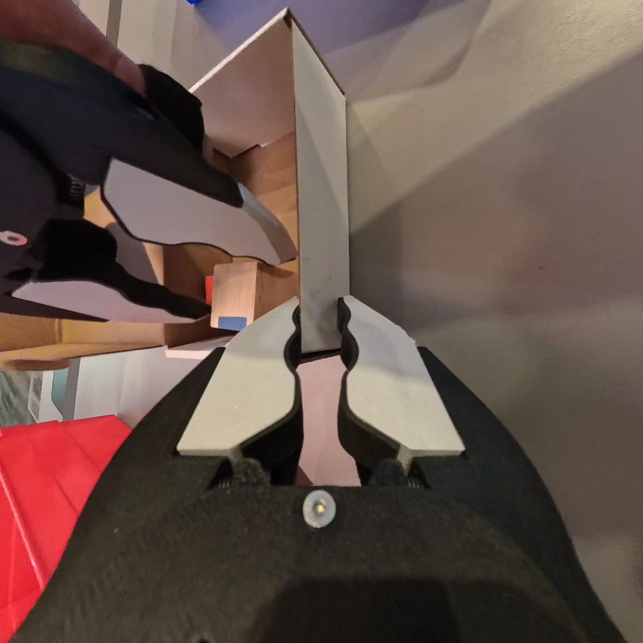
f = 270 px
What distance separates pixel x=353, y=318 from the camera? ~10.8 cm
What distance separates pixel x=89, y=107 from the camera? ~6.4 cm
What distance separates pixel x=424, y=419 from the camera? ~6.9 cm
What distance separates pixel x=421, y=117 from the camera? ~13.9 cm
